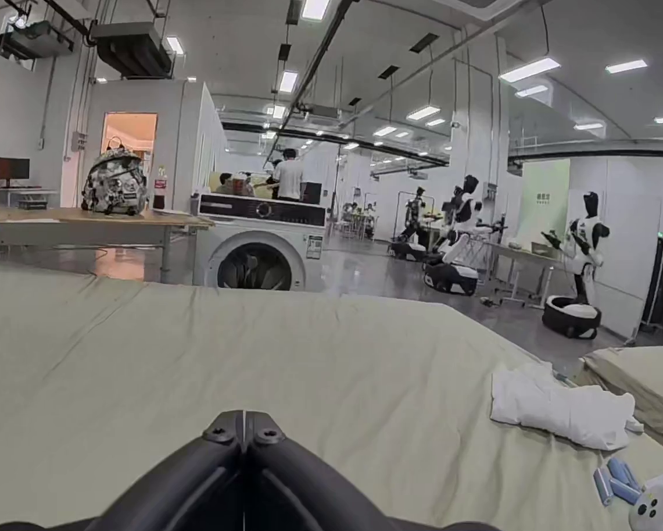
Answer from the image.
(1) camera to pixel [21, 160] distance pls
I need it in metres. Reply in plain English.
Solution: Somewhere near 3.55 meters.
(2) camera to pixel [364, 128] distance pls
I need it in metres. Reply in plain English.
Solution: Somewhere near 8.43 meters.
(3) camera to pixel [394, 263] distance pls
I need it in metres. Reply in plain English.
Solution: Somewhere near 6.36 meters.
(4) camera to pixel [61, 38] distance pls
I need it in metres. Reply in plain English.
Solution: Somewhere near 3.37 meters.
(5) camera to pixel [321, 279] distance pls
I need it in metres. Reply in plain English.
Solution: Somewhere near 1.58 meters.
